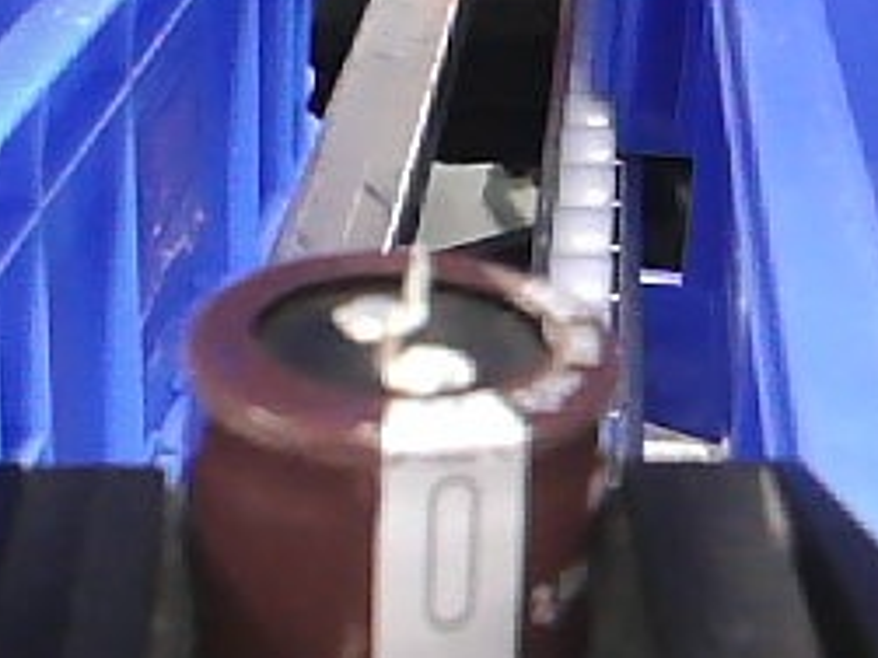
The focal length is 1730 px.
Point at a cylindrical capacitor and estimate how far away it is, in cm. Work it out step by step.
Location: (397, 481)
Edge pixels: (201, 619), (582, 619)
Size in the image = 582 - 201 = 381 px
Physical size ≈ 2.3 cm
Depth = focal length * physical size / size in the image = 1730 * 2.3 / 381 = 10.4 cm
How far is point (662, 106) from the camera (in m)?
0.68
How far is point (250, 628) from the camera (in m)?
0.10
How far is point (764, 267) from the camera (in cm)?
25.7
